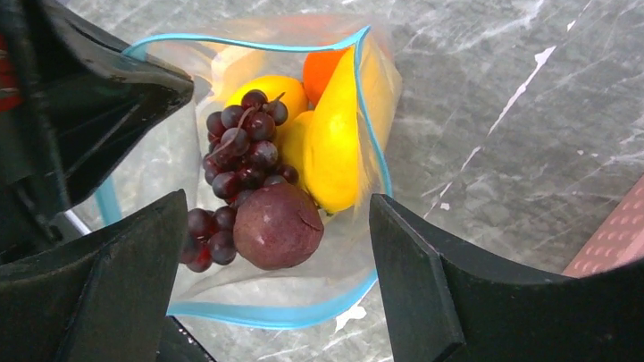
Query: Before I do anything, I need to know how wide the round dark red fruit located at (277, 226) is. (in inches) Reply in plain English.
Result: The round dark red fruit located at (277, 226) measures 2.3 in across.
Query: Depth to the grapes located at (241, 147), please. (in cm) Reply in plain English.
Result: Looking through the camera, the grapes located at (241, 147) is about 26.9 cm away.
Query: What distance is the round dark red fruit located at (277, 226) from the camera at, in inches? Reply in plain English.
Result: The round dark red fruit located at (277, 226) has a depth from the camera of 9.5 in.
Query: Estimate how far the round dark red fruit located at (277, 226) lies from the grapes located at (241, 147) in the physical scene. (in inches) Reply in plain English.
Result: A straight line from the grapes located at (241, 147) to the round dark red fruit located at (277, 226) would be 2.5 in long.
